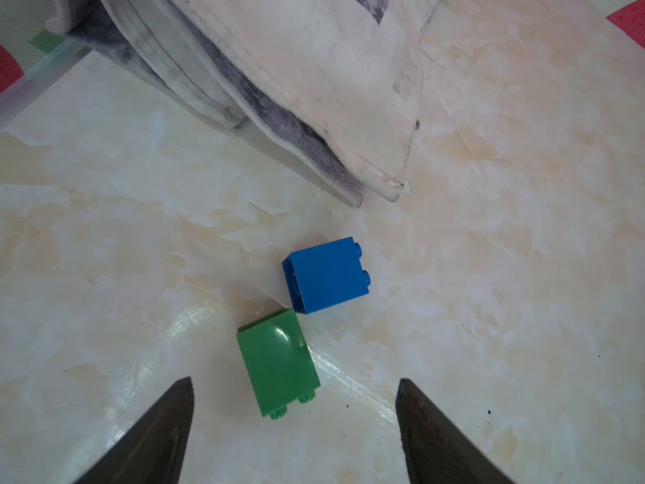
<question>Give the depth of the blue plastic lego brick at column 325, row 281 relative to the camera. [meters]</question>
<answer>0.151</answer>
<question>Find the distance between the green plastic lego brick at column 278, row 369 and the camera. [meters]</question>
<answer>0.135</answer>
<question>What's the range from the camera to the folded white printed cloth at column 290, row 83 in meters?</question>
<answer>0.148</answer>
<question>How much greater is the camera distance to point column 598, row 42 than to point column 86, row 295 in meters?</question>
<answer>0.181</answer>
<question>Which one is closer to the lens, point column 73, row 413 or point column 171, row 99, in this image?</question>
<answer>point column 73, row 413</answer>
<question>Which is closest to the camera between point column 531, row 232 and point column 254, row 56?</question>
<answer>point column 254, row 56</answer>
